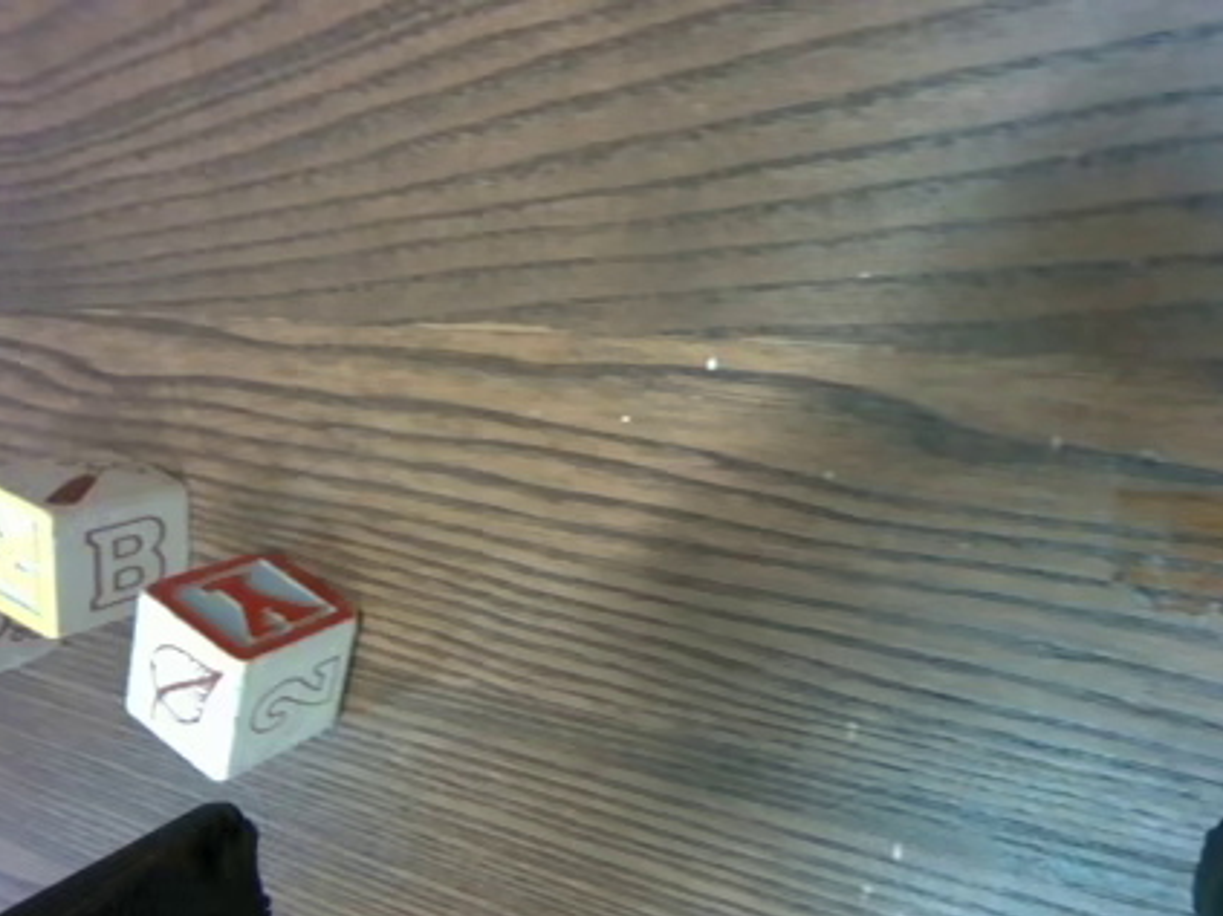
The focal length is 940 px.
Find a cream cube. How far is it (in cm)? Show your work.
Position in the image: (244, 640)
Opposite edges: (226, 777), (255, 557)
Size in pixels = √((255 − 226)² + (777 − 557)²) = 222 px
True size ≈ 4.5 cm
Depth = focal length × true size ÷ size in pixels = 940 × 4.5 ÷ 222 = 19.1 cm
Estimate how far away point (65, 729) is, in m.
0.258
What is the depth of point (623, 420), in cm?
16.1
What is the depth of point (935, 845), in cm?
15.4
